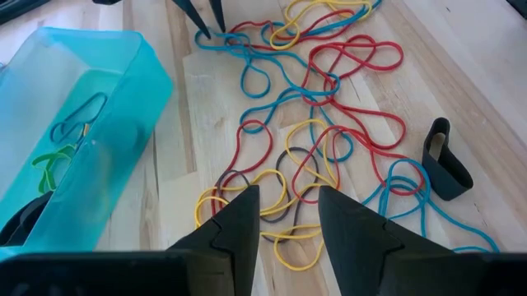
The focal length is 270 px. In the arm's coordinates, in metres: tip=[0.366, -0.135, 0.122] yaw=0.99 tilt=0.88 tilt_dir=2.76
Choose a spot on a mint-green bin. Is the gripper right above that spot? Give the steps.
Mint-green bin: at (70, 65)
Going straight down, the gripper lands at: (313, 243)
Offset right in the image ≈ -0.308 m
Offset up in the image ≈ 0.243 m
Image right, in the arm's axes = (cos(yaw), sin(yaw)) = (cos(0.99), sin(0.99)) = (0.549, 0.836)
Image up, in the arm's axes = (-sin(yaw), cos(yaw)) = (-0.836, 0.549)
Move = offset right × image right + offset up × image up = -0.308 × (0.549, 0.836) + 0.243 × (-0.836, 0.549) = (-0.372, -0.124) m
New position = tip + move = (0.366, -0.135) + (-0.372, -0.124) = (-0.006, -0.259) m
Length of the move = √((-0.372)² + (-0.124)²) = 0.392 m
Lined up (within 0.02 m)? 0.392 ≥ 0.02, so no
